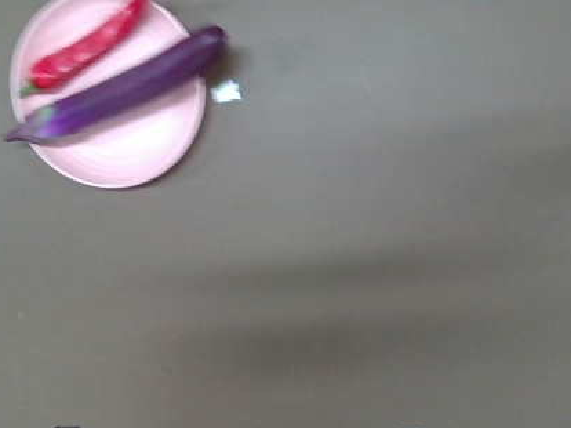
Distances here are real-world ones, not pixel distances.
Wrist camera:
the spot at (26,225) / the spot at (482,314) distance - 0.508 metres
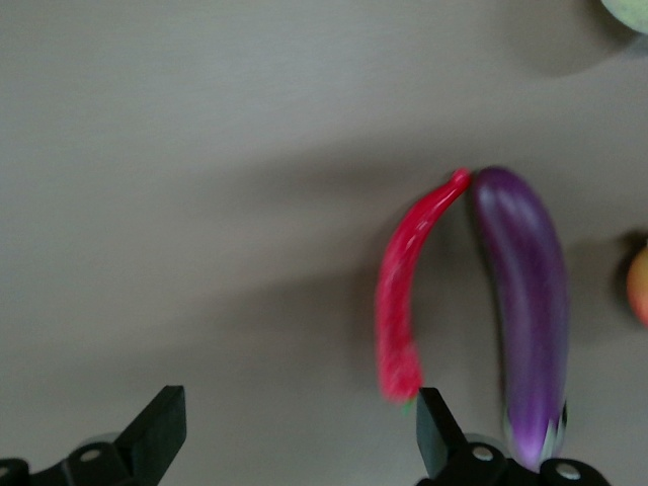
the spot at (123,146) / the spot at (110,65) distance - 0.044 metres
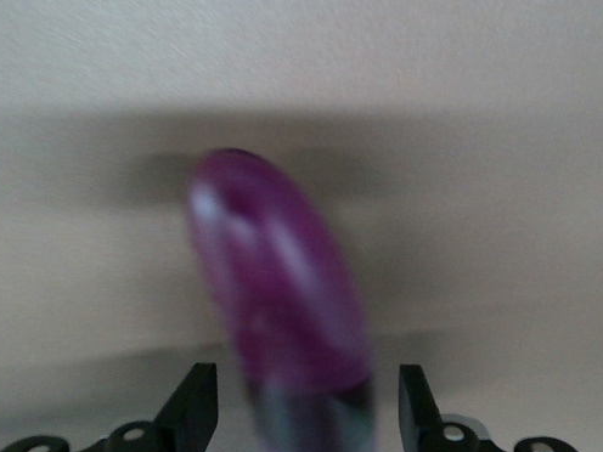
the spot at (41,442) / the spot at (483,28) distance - 0.165 metres
